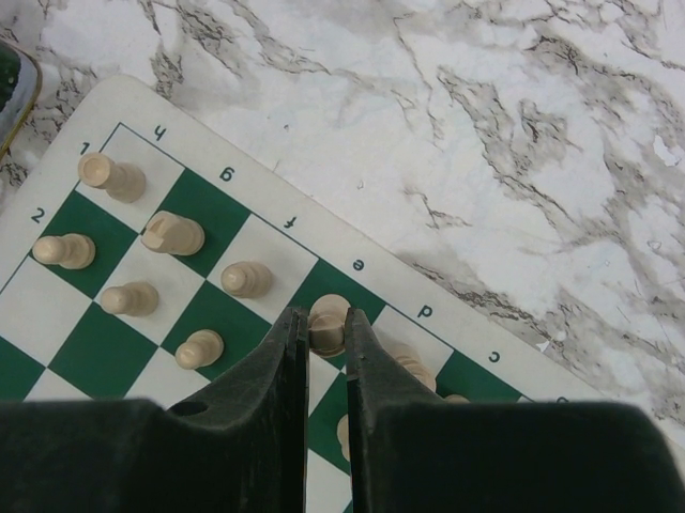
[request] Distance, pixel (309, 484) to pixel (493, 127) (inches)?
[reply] I'd say 7.2 in.
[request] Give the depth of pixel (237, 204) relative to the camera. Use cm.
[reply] About 21.3 cm.
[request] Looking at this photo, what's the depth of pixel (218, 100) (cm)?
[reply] Looks like 21.6 cm.
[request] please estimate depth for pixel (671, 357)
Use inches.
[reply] Roughly 8.3 in.
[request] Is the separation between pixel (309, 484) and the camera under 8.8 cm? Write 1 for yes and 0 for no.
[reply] 0
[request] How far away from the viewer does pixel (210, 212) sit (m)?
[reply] Close to 0.213 m.
